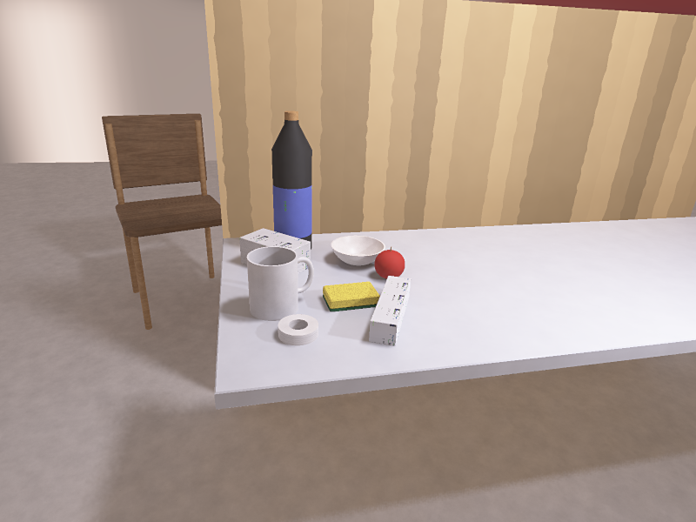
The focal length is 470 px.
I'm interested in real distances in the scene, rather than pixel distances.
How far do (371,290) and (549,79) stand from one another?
98.5 centimetres

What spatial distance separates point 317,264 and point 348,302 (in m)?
0.212

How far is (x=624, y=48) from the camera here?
142.8 cm

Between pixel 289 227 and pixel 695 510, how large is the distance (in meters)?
1.375

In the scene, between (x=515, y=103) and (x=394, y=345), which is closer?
(x=394, y=345)

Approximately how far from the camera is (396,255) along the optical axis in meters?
0.957

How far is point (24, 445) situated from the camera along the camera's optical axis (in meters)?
1.444

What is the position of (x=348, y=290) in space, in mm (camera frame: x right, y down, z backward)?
(1, 54, -877)

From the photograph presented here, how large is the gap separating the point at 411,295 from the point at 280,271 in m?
0.278

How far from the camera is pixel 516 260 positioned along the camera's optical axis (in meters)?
1.095

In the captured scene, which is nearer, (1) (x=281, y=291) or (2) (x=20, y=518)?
(1) (x=281, y=291)

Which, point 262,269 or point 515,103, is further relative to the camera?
point 515,103

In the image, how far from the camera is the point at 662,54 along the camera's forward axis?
1464 mm

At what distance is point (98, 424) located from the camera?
5.019 feet

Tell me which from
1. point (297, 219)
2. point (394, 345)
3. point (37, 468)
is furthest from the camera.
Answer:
point (37, 468)

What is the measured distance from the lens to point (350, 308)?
0.855 m

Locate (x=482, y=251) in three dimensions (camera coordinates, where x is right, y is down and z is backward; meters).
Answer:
(0.326, -0.022, -1.137)

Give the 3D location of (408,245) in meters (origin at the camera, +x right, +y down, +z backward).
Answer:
(0.149, -0.038, -1.156)

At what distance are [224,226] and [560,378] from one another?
1399 millimetres

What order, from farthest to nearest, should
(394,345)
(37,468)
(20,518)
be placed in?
(37,468) > (20,518) > (394,345)

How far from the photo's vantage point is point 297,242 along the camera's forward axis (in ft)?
3.251

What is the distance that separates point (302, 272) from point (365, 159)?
53.6cm

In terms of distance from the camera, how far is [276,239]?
3.281 ft
